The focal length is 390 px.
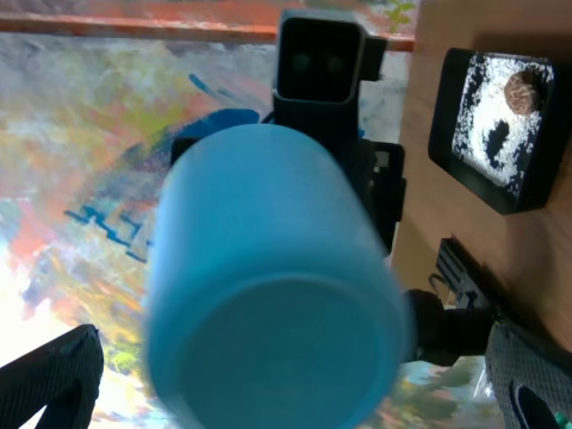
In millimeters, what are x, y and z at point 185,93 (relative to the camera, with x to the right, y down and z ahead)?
(-238, -286, 914)

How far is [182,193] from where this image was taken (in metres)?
0.101

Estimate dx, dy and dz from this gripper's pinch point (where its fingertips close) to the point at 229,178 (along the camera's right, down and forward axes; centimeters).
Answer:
(-1.5, -4.3, 0.2)

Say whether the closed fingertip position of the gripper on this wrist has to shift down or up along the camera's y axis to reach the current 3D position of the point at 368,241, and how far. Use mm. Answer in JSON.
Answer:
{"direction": "up", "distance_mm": 29}

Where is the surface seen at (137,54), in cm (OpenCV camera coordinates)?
(-33.5, -36.2, 87.2)

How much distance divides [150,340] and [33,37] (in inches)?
40.45

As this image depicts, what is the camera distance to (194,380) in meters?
0.074

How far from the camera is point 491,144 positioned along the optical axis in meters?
0.561

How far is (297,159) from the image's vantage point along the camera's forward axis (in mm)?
111

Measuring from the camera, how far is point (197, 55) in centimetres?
88.0

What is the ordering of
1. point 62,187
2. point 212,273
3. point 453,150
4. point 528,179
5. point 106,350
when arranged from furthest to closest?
point 106,350 > point 62,187 > point 453,150 > point 528,179 > point 212,273

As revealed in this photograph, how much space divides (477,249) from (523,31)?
0.315 m

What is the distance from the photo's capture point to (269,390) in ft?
0.255

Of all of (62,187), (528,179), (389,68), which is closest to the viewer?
(528,179)

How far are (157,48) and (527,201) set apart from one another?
796mm

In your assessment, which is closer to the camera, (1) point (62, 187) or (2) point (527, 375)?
(2) point (527, 375)

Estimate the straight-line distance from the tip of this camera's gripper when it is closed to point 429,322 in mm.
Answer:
467

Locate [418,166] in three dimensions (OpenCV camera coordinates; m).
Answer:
(0.289, -0.105, 0.835)

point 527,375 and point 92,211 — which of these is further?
point 92,211

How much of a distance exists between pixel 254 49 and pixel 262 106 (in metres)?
0.130

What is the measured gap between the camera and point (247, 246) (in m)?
0.070

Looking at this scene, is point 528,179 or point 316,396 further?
point 528,179

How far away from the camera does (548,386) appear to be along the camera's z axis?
69 millimetres

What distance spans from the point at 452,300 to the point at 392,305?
626mm

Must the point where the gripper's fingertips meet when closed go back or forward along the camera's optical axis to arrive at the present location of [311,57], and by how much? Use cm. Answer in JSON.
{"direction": "forward", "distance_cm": 9.8}

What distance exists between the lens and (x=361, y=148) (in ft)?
0.632

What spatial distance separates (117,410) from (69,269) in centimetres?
62.6
